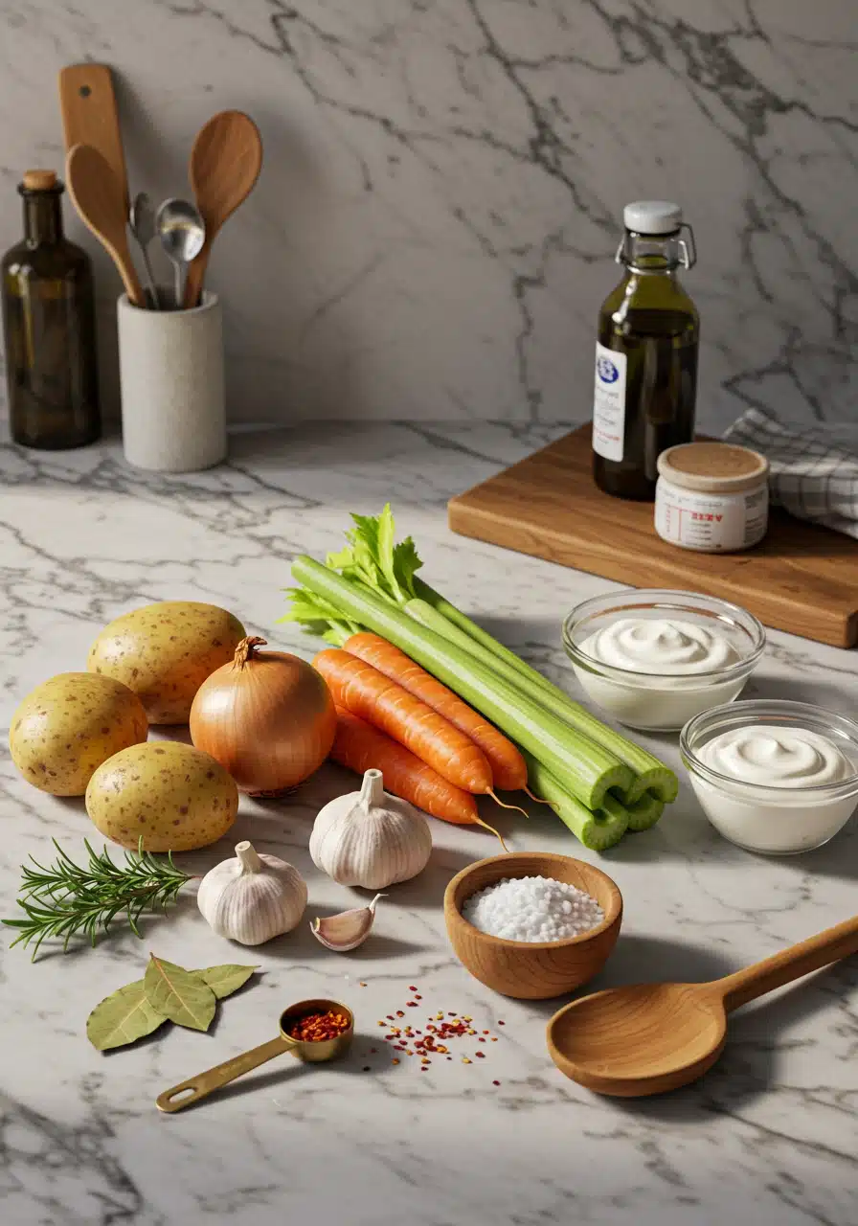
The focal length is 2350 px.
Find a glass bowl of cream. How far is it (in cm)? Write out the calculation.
Position in the image: (661, 653)
Opposite edges: (568, 653), (761, 653)
Size in pixels = 761 − 568 = 193 px
Actual size ≈ 11.7 cm
Distance = focal length × actual size ÷ size in pixels = 2350 × 11.7 ÷ 193 = 142.5 cm
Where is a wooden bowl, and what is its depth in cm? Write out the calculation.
Position in the image: (525, 955)
Opposite edges: (446, 924), (618, 932)
Size in pixels = √((618 − 446)² + (932 − 924)²) = 172 px
Actual size ≈ 8.8 cm
Distance = focal length × actual size ÷ size in pixels = 2350 × 8.8 ÷ 172 = 120.2 cm
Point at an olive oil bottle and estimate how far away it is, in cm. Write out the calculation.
Position in the image: (644, 354)
Opposite edges: (630, 497), (660, 200)
Size in pixels = √((660 − 630)² + (497 − 200)²) = 299 px
Actual size ≈ 20.3 cm
Distance = focal length × actual size ÷ size in pixels = 2350 × 20.3 ÷ 299 = 159.5 cm
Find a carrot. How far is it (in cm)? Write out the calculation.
Position in the image: (444, 706)
Opposite edges: (353, 635), (525, 778)
Size in pixels = √((525 − 353)² + (778 − 635)²) = 224 px
Actual size ≈ 13.3 cm
Distance = focal length × actual size ÷ size in pixels = 2350 × 13.3 ÷ 224 = 139.5 cm
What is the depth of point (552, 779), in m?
1.343
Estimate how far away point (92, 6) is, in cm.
169.8
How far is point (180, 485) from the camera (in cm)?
174.1
